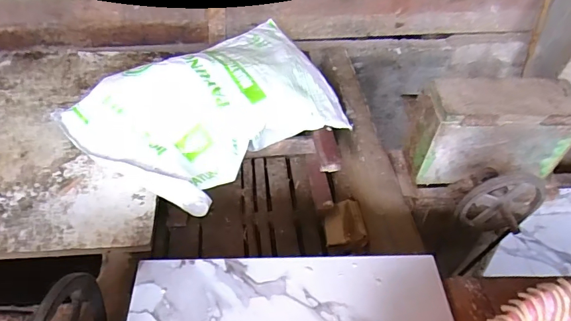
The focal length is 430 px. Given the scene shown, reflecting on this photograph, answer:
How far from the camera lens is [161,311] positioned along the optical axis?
65.8 centimetres

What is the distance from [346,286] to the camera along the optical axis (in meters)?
0.70

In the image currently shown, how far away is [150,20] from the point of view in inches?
58.91

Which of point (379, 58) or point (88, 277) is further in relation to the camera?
point (379, 58)

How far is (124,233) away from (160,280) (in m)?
0.33

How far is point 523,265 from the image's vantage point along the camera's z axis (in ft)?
5.58

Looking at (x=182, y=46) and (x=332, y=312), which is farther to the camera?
(x=182, y=46)

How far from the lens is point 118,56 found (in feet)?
4.80

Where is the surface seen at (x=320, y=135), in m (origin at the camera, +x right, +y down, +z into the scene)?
(0.093, -0.065, 1.137)

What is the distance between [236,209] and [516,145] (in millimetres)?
754

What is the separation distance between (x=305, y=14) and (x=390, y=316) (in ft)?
3.97

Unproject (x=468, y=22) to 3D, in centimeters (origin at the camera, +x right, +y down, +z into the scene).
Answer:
(70.1, -52.6, 165.5)

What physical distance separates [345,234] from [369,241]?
0.227 feet

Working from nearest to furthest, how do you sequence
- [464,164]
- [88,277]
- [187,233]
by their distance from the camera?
1. [88,277]
2. [464,164]
3. [187,233]

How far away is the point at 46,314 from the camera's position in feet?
1.70

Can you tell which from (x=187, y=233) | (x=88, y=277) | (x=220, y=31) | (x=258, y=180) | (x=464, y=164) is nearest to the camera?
(x=88, y=277)

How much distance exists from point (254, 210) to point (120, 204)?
384 mm

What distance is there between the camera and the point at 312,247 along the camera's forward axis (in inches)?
47.52

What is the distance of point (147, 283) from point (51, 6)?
3.712ft

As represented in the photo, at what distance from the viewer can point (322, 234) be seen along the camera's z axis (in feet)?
4.05

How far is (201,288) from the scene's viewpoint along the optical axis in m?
0.69

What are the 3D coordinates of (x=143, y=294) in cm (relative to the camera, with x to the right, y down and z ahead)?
(-22.2, 20.9, 67.6)

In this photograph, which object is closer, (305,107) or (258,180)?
(305,107)
